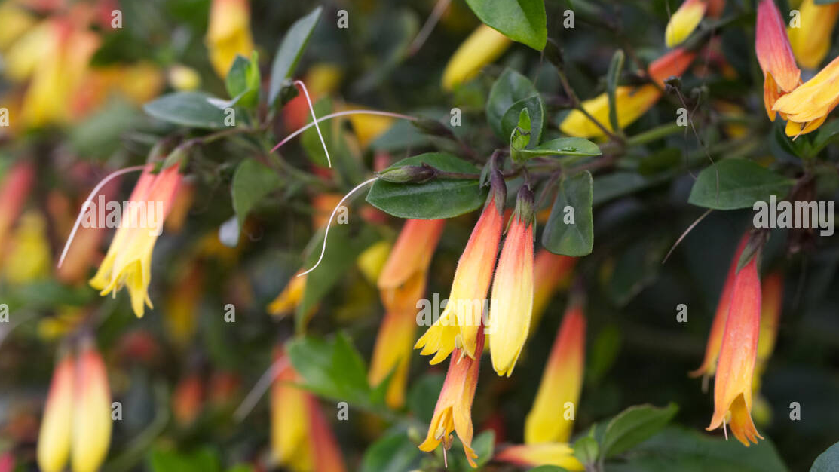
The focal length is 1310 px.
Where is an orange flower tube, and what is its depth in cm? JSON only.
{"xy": [738, 356], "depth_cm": 14.2}
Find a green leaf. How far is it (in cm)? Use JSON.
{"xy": [700, 461], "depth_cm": 16.7}
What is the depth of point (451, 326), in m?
0.135
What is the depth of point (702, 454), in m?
0.167
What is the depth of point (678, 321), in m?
0.217
